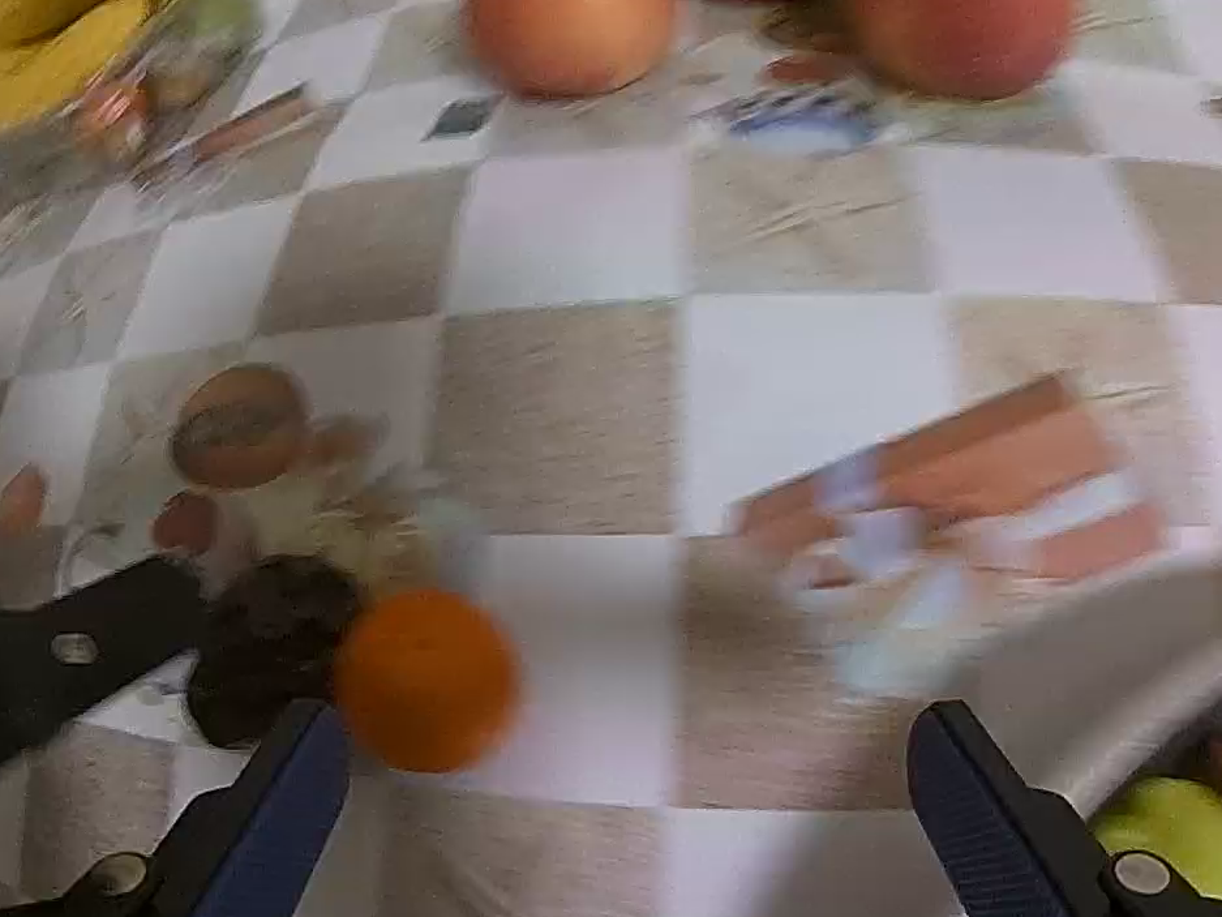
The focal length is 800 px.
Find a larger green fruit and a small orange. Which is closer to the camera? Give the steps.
Larger green fruit: pixel (1173, 819), depth ≈ 11.3 cm
Small orange: pixel (427, 672), depth ≈ 15.1 cm
Compare the depths: 11.3 < 15.1
Answer: larger green fruit
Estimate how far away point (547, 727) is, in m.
0.172
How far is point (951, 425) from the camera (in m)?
0.175
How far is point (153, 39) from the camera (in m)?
0.248
